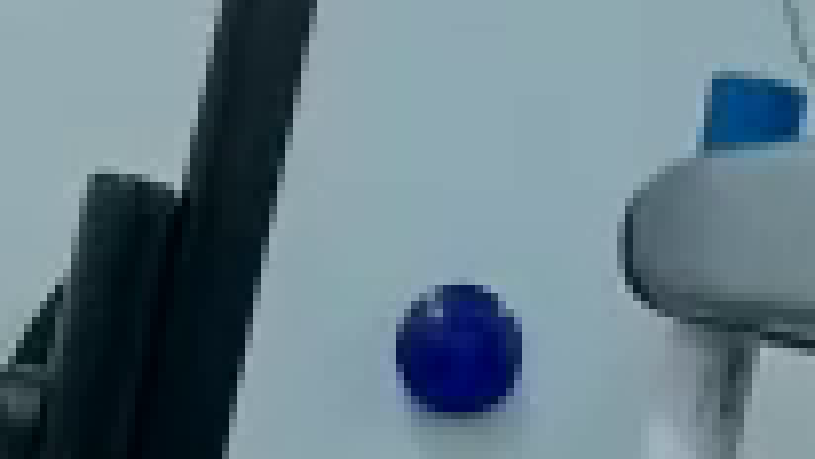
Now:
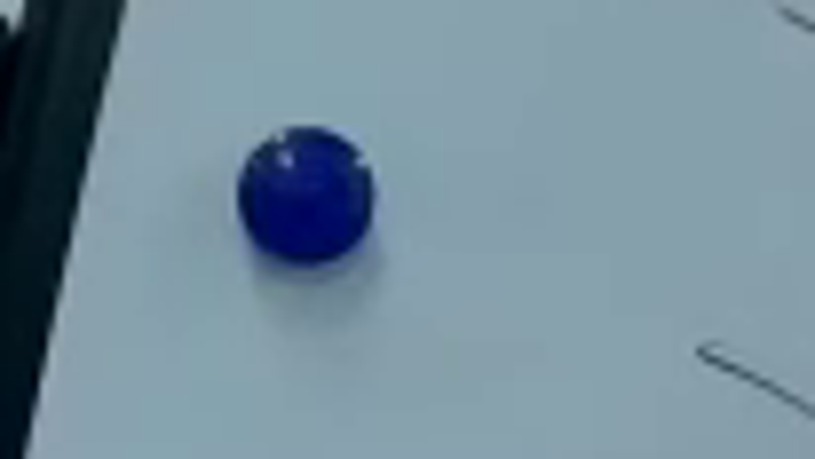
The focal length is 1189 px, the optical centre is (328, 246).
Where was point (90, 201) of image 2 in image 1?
[252, 364]
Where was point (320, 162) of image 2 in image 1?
[470, 315]
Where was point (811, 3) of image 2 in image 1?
out of view
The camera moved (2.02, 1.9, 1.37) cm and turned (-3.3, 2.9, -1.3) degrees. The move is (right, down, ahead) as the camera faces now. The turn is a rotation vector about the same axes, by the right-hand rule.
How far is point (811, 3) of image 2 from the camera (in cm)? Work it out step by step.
In image 1: out of view, so can't triangulate
Depth ≈ 28.5 cm
